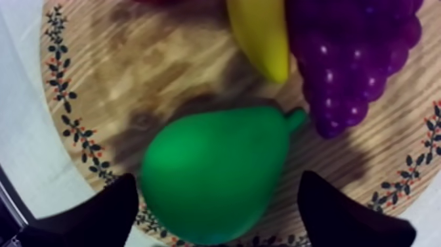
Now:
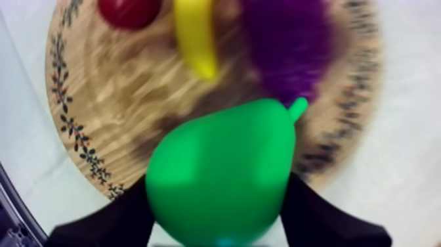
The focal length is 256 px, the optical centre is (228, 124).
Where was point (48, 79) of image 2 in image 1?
[44, 67]
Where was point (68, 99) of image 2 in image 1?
[71, 95]
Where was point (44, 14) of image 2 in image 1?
out of view
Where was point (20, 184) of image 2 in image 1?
[21, 188]
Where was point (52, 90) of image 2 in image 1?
[50, 82]
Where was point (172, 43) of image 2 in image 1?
[221, 22]
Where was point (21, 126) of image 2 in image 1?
[17, 123]
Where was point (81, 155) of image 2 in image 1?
[90, 168]
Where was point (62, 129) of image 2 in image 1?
[65, 134]
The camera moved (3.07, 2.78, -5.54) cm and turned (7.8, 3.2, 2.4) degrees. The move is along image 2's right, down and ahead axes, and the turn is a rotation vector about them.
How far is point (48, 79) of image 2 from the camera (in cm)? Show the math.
In image 1: (44, 67)
Lens distortion: too large to triangulate
Depth by eye ≈ 19.7 cm
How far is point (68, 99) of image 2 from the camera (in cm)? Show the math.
In image 1: (71, 95)
Lens distortion: too large to triangulate
Depth by eye ≈ 20.0 cm
